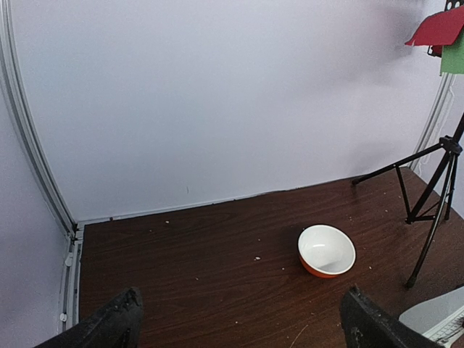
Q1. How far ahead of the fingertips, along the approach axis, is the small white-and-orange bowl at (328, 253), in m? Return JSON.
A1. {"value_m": 0.30}

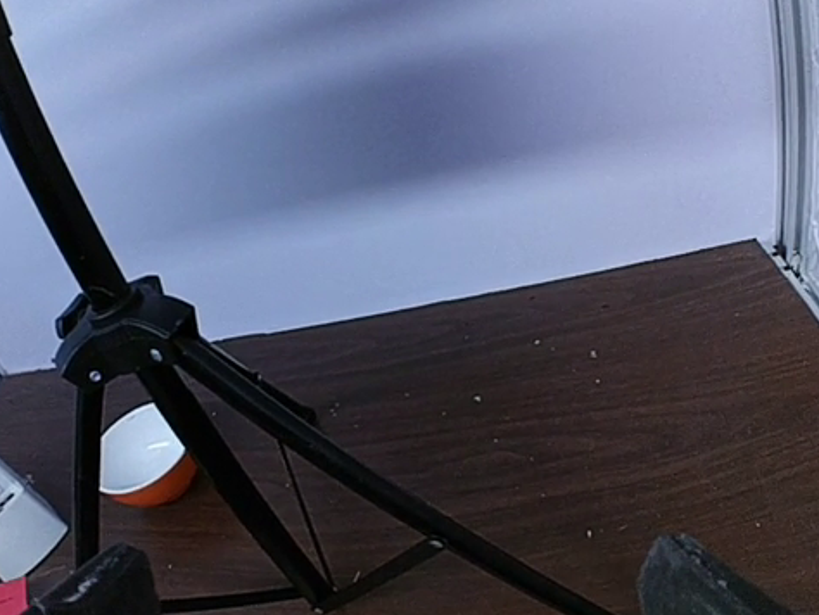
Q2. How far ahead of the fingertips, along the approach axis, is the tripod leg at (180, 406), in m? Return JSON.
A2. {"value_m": 0.15}

